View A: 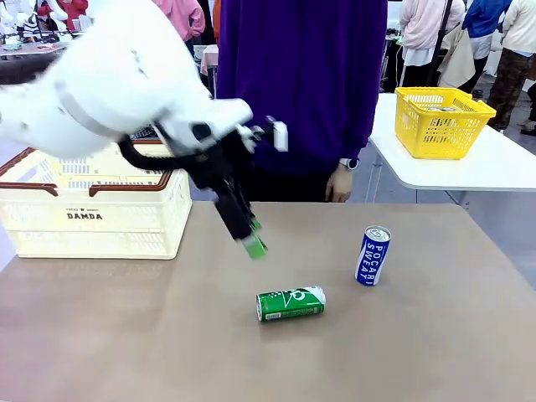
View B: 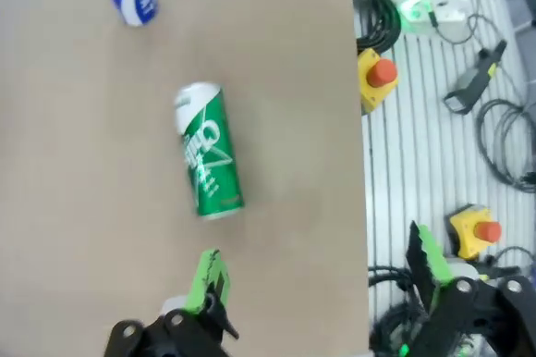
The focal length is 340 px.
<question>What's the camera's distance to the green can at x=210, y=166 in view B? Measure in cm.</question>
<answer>The green can at x=210, y=166 in view B sits about 31.8 cm away.</answer>
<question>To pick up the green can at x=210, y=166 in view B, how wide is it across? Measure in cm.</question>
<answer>About 5.0 cm.</answer>
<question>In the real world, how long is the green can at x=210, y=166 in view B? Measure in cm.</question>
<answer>13.5 cm or so.</answer>
